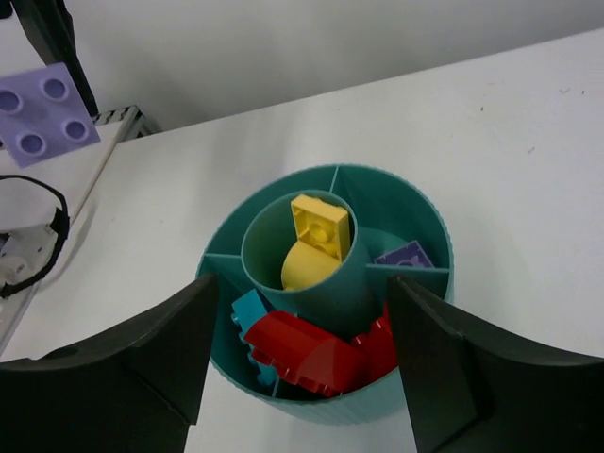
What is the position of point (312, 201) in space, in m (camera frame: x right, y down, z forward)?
(0.002, -0.016, 0.195)

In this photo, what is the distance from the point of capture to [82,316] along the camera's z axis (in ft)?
1.203

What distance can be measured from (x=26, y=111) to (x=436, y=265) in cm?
21.7

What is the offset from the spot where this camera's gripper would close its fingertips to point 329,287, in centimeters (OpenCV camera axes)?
(1.2, 0.4, 2.4)

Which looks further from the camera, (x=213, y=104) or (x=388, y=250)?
(x=213, y=104)

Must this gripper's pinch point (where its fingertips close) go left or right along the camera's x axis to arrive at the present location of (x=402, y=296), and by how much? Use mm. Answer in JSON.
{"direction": "right", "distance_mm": 35}

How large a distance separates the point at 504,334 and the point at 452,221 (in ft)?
0.744

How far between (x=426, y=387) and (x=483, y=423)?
0.034 meters

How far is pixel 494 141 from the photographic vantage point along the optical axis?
1.101 ft

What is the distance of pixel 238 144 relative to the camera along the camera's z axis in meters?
0.454

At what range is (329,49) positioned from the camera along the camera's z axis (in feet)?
1.659

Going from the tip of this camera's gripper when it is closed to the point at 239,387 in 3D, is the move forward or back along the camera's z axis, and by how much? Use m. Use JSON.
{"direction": "forward", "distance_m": 0.027}

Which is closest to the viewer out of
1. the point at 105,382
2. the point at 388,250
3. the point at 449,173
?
the point at 105,382

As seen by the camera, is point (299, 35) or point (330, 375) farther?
point (299, 35)

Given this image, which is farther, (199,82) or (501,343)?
(199,82)

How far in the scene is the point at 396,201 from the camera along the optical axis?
239mm

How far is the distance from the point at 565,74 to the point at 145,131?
1.911 feet

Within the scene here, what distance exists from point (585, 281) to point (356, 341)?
173 millimetres

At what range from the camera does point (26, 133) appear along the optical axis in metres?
0.137

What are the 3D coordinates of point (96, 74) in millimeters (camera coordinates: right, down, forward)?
(-330, -244, 571)

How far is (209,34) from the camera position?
1.654 feet

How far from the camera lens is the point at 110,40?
525 mm

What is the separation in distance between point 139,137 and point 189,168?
0.200 m

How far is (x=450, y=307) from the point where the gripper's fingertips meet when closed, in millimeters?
61

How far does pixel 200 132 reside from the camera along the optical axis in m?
0.498

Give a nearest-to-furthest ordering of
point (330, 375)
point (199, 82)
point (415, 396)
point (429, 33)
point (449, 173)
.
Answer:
point (415, 396), point (330, 375), point (449, 173), point (429, 33), point (199, 82)

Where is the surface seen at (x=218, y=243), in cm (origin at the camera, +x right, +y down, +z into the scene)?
(-5.9, 0.8, 24.3)
